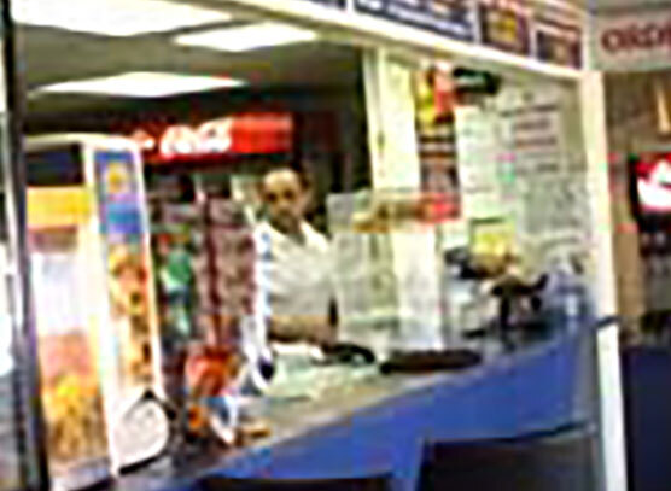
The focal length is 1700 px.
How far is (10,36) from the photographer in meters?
2.98

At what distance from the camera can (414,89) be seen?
728 cm

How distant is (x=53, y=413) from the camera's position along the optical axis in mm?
3220

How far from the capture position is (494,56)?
619cm

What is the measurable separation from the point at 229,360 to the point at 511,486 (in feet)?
2.36

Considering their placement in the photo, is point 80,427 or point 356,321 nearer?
point 80,427

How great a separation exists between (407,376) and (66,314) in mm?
1997

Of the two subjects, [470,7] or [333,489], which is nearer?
[333,489]

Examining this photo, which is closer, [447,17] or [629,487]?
[447,17]

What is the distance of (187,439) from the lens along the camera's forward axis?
3.77 metres

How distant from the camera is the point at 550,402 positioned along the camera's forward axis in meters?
6.31

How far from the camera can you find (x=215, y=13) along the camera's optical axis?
4.46m

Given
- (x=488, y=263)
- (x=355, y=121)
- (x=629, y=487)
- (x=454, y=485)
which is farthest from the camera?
(x=355, y=121)

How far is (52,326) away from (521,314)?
12.0 feet

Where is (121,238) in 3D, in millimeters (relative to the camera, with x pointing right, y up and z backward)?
(-458, 16, -3618)

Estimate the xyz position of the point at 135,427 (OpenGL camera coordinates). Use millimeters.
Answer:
(-420, -384, -3551)

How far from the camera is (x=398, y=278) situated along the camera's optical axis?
5668 millimetres

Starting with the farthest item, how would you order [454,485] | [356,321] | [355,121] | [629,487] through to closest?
[355,121] > [629,487] > [356,321] > [454,485]

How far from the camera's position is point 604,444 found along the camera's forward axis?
7108 mm

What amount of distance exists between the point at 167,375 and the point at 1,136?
1.03m

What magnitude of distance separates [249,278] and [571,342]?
2.74m

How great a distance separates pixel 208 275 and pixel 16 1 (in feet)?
4.94

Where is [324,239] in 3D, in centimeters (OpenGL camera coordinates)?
(-4, 2, -595)
